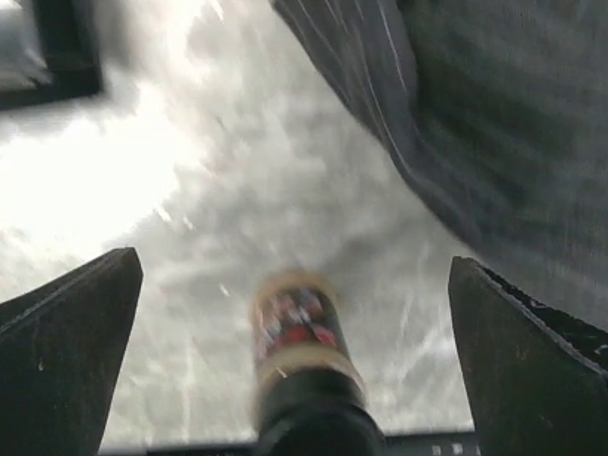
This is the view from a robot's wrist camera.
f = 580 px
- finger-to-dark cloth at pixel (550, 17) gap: 12.1 cm
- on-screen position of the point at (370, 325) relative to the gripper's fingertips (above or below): below
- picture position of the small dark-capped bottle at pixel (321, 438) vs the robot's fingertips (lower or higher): lower
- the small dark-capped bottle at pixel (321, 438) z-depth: 16.7 cm
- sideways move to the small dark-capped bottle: right: 0.8 cm
